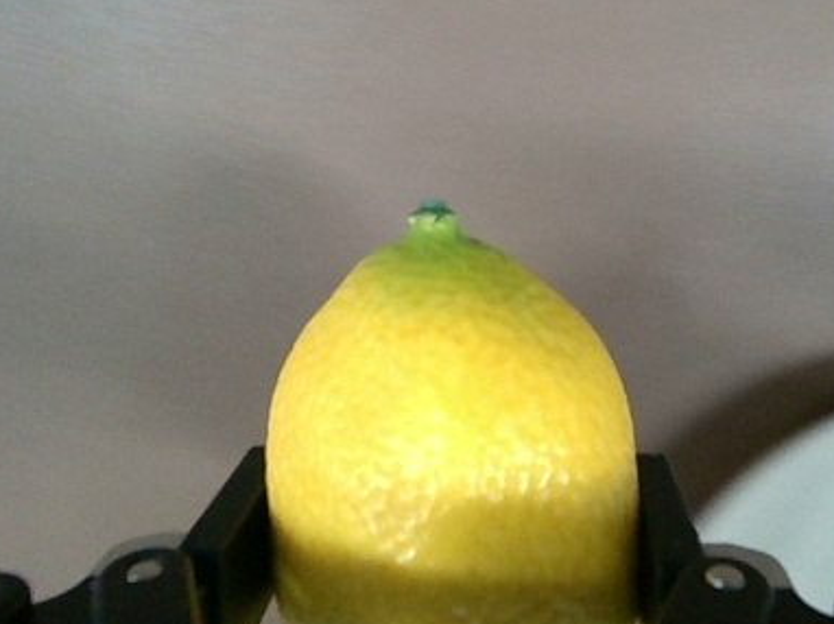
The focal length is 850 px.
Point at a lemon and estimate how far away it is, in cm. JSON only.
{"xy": [453, 435], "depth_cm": 12.6}
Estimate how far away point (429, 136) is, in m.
0.24
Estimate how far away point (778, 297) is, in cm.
25.1
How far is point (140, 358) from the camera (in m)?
0.24
